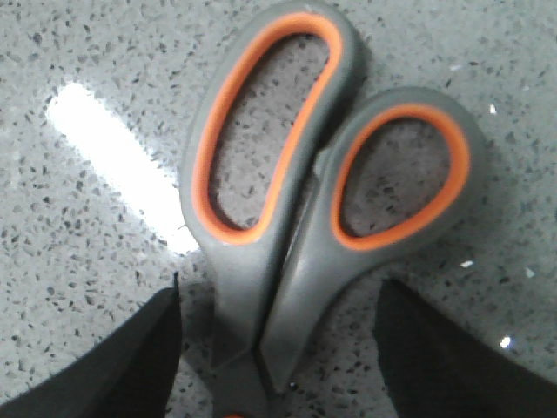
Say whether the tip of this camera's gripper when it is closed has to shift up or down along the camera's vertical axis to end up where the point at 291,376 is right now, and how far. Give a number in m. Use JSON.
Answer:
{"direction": "down", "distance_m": 0.018}

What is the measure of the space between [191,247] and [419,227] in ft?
0.21

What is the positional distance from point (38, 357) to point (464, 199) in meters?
0.13

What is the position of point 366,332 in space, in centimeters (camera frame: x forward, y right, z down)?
(12.7, 2.5, 3.9)

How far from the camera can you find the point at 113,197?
0.12 meters

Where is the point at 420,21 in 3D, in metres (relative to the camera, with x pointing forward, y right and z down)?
(0.122, 0.039, -0.051)

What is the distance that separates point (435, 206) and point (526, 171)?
3.2 centimetres

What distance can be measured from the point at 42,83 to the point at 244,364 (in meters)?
0.10

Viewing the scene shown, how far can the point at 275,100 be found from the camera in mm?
123

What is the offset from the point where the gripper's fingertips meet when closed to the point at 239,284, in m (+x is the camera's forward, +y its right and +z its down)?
(0.000, -0.012, -0.009)

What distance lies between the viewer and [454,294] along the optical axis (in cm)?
12.6

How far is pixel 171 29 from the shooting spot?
123mm

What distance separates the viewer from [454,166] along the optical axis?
0.11 metres

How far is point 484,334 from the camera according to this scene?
0.13 m

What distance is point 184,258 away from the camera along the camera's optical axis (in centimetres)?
12.6

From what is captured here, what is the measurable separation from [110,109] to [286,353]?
8.6 cm

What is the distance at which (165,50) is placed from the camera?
12.3cm

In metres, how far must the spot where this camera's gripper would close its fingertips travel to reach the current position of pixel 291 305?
0.004

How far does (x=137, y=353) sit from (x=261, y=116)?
0.07 metres

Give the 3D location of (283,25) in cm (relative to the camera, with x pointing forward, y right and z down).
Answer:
(11.2, 0.0, -4.6)

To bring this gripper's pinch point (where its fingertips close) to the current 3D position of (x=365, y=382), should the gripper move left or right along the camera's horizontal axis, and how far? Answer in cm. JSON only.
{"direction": "right", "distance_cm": 2.4}

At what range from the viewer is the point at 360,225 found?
0.409ft
